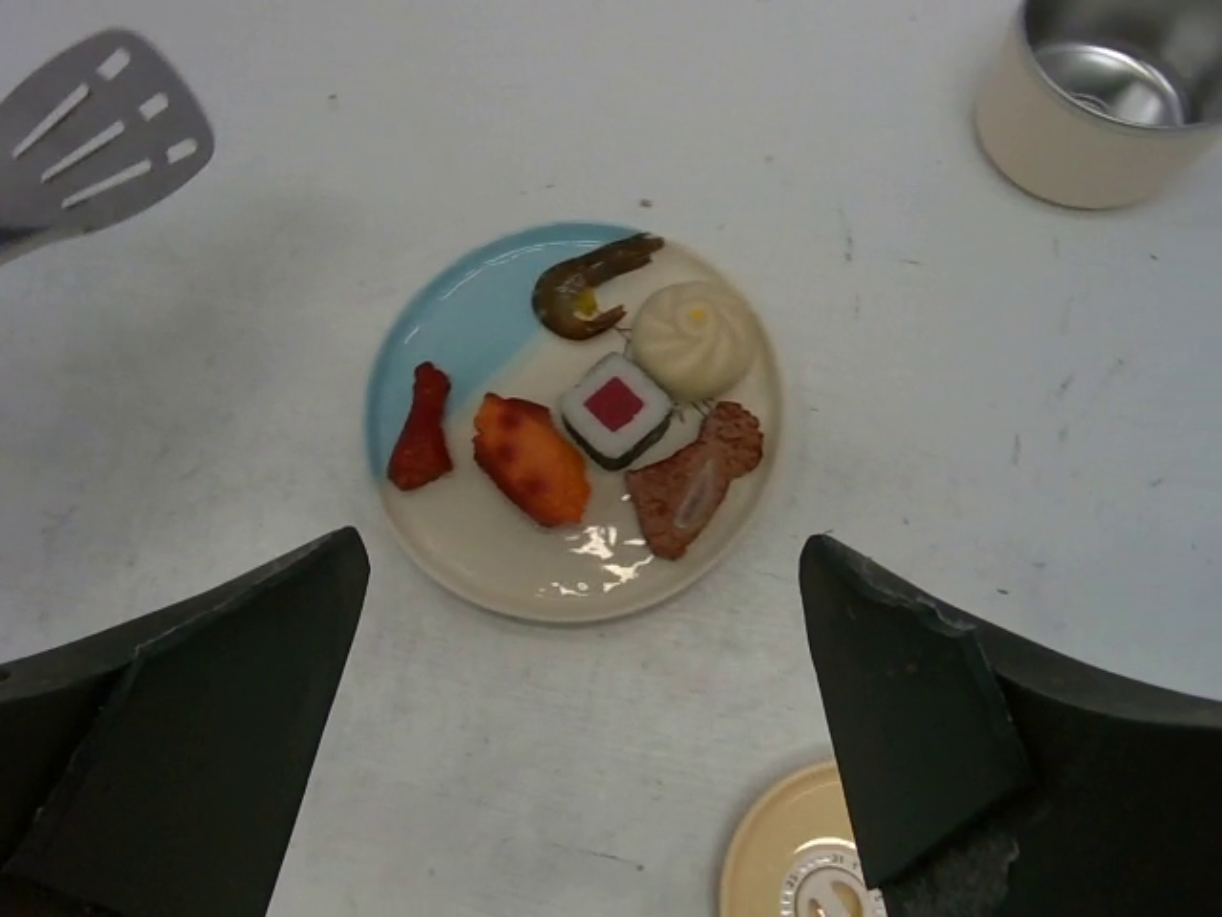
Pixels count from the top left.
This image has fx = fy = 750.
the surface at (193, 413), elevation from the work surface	0.0in
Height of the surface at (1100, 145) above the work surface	1.7in
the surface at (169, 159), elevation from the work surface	6.7in
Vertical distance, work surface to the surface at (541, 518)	0.9in
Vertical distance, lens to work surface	13.8in
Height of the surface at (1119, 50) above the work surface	0.7in
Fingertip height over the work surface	8.1in
